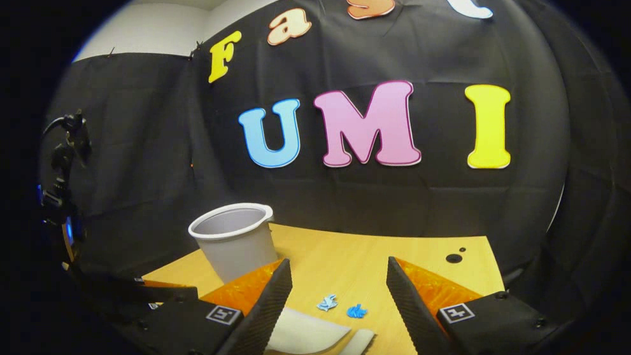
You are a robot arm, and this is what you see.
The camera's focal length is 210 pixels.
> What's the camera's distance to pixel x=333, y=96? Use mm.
Around 681 mm.
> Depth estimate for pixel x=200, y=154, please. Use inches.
The camera is 46.9 in from pixel x=200, y=154.
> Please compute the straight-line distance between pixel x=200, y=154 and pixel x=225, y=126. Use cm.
Straight line: 31.7 cm.
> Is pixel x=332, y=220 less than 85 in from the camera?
yep
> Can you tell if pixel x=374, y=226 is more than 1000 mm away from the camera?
nope
